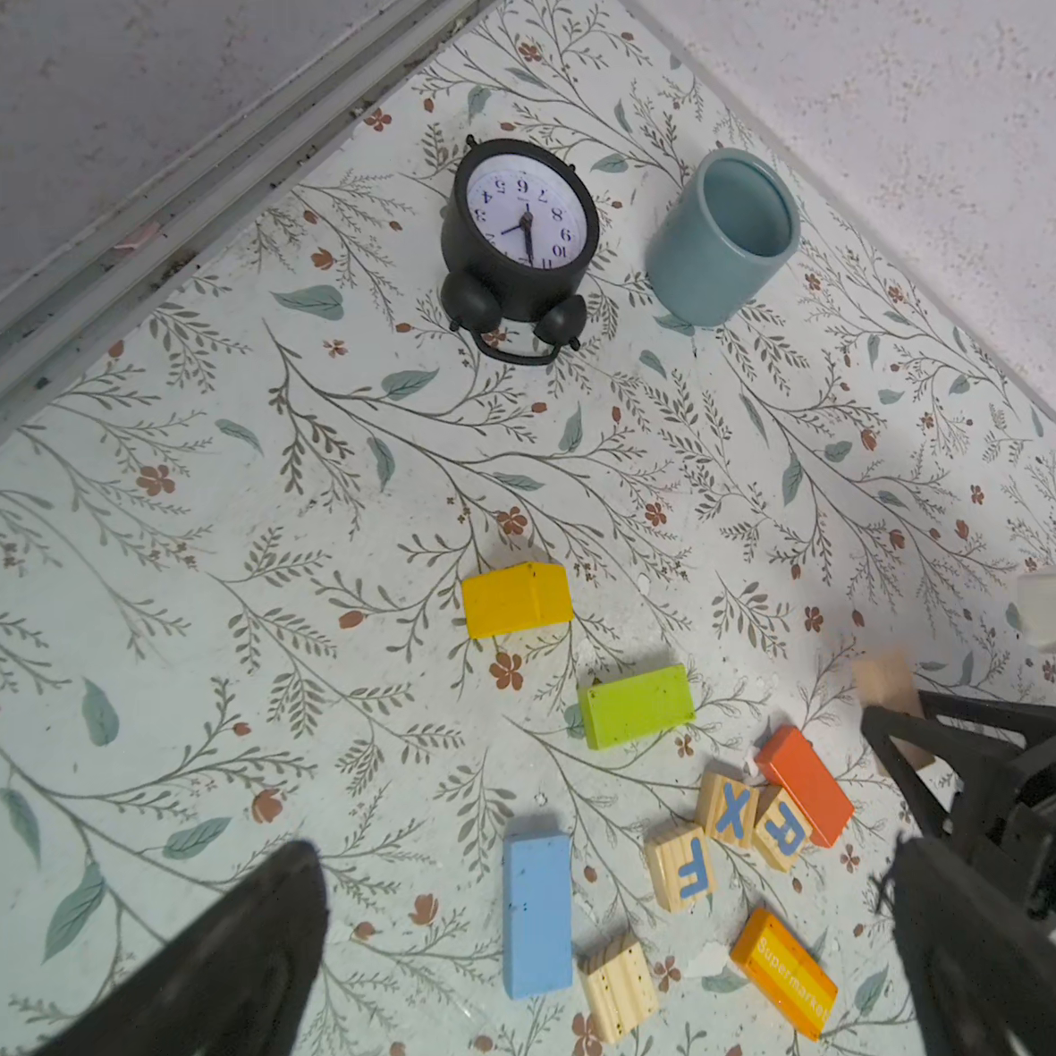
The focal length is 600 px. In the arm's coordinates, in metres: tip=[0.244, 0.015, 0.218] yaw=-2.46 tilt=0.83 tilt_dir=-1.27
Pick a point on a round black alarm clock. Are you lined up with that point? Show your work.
Round black alarm clock: pixel (520, 232)
Where the gripper would land if it went straight down: (437, 774)
Offset right in the picture ≈ 0.022 m
Offset up in the picture ≈ 0.277 m
Picture right, in the arm's axes = (cos(yaw), sin(yaw)) = (cos(-2.46), sin(-2.46)) = (-0.777, -0.630)
Picture up, in the arm's axes = (-sin(yaw), cos(yaw)) = (0.630, -0.777)
Move = offset right × picture right + offset up × picture up = 0.022 × (-0.777, -0.630) + 0.277 × (0.630, -0.777) = (0.157, -0.229) m
New position = tip + move = (0.244, 0.015) + (0.157, -0.229) = (0.401, -0.214) m
Distance to move = √(0.157² + (-0.229)²) = 0.278 m
Lined up (within 0.02 m)? 0.278 ≥ 0.02, so no
